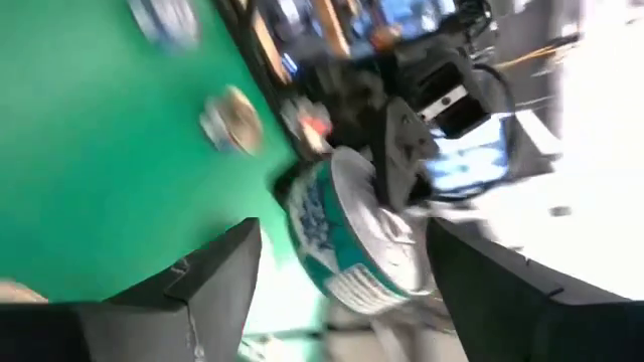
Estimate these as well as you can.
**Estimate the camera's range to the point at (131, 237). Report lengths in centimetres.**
about 30.5 centimetres

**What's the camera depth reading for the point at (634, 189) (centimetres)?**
about 275.9 centimetres

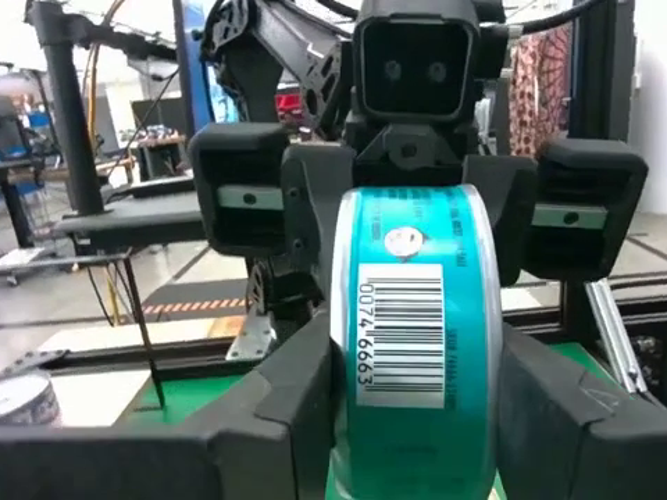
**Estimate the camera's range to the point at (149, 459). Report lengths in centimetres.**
about 3.6 centimetres

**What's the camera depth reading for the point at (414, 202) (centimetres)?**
about 10.5 centimetres

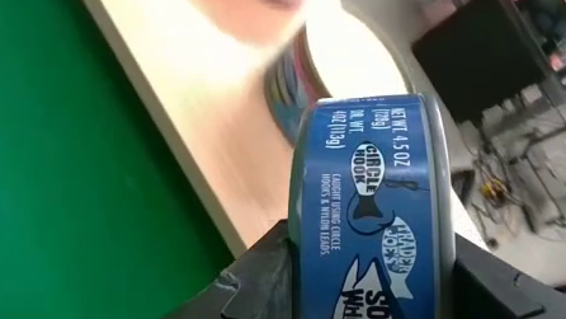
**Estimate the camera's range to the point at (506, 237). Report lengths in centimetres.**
about 221.6 centimetres

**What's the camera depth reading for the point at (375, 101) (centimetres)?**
about 10.6 centimetres

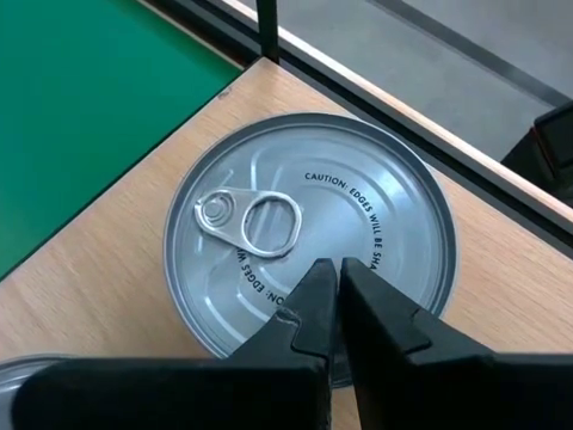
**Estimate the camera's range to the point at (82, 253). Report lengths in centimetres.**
about 14.6 centimetres

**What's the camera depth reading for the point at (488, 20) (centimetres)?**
about 142.8 centimetres

